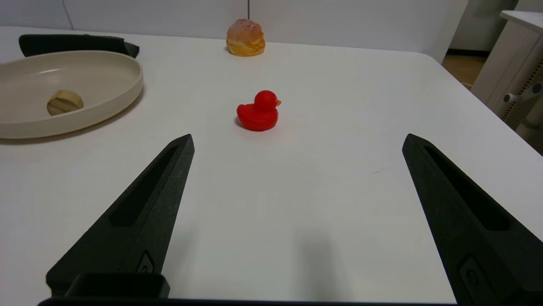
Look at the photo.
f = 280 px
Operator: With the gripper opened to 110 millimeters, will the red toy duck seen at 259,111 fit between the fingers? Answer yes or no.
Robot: yes
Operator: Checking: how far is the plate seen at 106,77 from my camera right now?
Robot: 42.3 centimeters
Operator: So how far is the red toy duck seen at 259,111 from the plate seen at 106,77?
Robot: 26.3 centimeters
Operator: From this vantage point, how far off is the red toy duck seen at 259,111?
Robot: 33.9 centimeters
